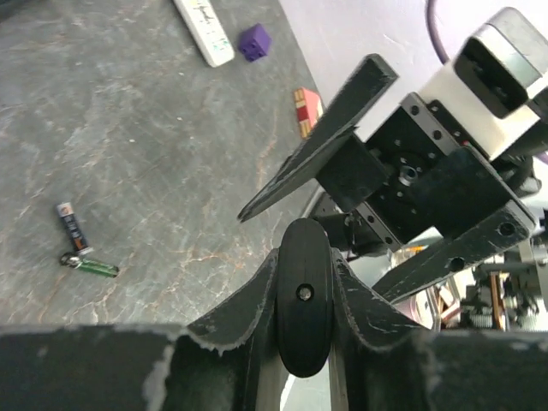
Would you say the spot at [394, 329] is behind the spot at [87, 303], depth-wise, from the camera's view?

No.

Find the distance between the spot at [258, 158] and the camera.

0.53 metres.

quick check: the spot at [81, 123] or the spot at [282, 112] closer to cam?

The spot at [81, 123].

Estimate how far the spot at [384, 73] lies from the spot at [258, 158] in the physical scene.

0.34 metres.

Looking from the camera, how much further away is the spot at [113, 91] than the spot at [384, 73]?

0.16 metres.

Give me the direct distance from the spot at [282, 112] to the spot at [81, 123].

0.34 metres.

